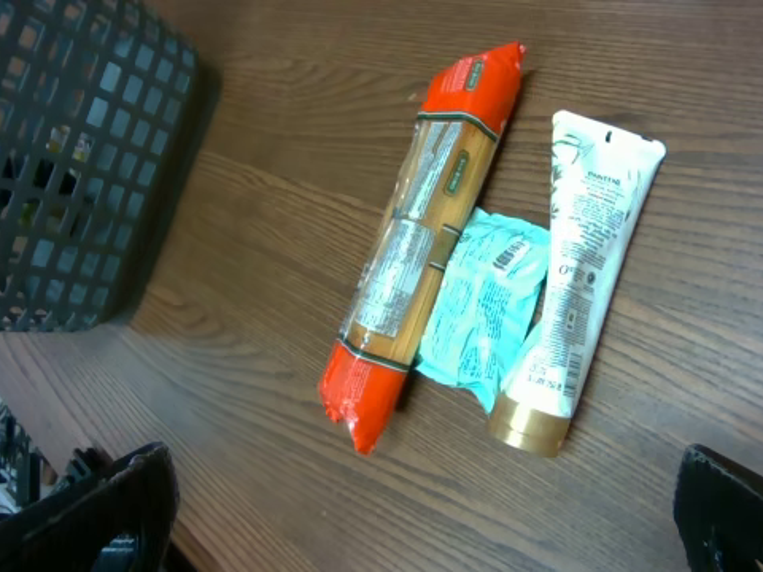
Q: If this image were split down the middle into two tiles, which tile would lack the white tube seen at (606, 161), right or left?
A: left
Q: Nudging the white tube seen at (606, 161) so it sits further from the image's vertical centre line means moving it which way, right or left?
A: right
